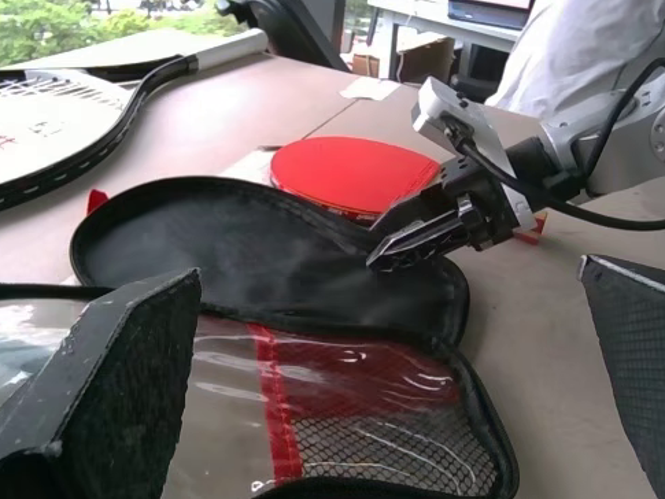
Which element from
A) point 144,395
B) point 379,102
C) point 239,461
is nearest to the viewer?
point 144,395

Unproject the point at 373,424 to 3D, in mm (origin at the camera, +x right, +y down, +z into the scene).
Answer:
(19, 80, 244)

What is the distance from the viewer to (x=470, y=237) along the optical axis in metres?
0.32

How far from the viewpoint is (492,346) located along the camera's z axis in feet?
1.04

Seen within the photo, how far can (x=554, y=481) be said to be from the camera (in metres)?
0.24

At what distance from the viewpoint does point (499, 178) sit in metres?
0.30

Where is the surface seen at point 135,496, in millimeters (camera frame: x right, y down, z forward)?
(-26, 33, 71)

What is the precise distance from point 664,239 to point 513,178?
0.760ft

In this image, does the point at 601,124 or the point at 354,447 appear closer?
the point at 354,447

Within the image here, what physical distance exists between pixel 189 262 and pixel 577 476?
24.6cm

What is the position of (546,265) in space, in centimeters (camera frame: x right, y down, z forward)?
(15.7, 1.2, 39.3)

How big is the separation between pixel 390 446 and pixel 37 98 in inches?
19.07

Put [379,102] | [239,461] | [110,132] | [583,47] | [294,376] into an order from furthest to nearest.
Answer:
[583,47] → [379,102] → [110,132] → [294,376] → [239,461]

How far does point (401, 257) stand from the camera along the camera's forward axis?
13.63 inches

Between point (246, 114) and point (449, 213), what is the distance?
0.32 m

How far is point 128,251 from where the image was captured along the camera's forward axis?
35.0 cm

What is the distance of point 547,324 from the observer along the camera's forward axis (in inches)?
13.39

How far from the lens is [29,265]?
332 millimetres

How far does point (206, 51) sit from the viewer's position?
67.3 centimetres

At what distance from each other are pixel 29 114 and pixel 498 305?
0.44 meters

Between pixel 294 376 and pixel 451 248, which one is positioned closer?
pixel 294 376

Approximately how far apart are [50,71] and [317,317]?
0.44 m
